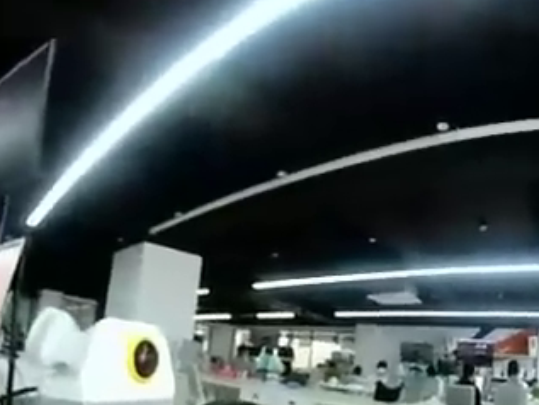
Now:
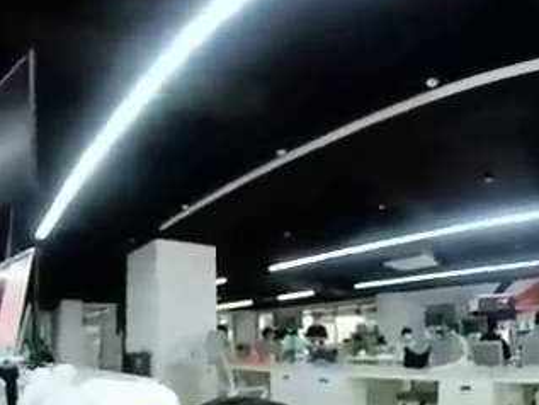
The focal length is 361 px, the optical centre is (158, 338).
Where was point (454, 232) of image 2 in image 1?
[441, 273]
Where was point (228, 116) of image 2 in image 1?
[235, 131]
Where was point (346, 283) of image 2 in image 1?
[326, 309]
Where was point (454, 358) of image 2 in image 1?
[425, 397]
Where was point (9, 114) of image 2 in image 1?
[21, 98]
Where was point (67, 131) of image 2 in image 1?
[75, 123]
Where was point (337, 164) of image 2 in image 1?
[335, 192]
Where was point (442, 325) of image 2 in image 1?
[418, 363]
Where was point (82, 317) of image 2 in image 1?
[60, 309]
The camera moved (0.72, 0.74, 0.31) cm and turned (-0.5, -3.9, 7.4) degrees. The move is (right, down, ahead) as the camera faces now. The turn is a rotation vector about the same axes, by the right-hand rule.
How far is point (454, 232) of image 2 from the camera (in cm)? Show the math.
In image 1: (441, 273)
Lens distortion: too large to triangulate
Estimated depth ≈ 337.1 cm
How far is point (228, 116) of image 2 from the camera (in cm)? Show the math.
In image 1: (235, 131)
Lens distortion: too large to triangulate
Estimated depth ≈ 255.5 cm
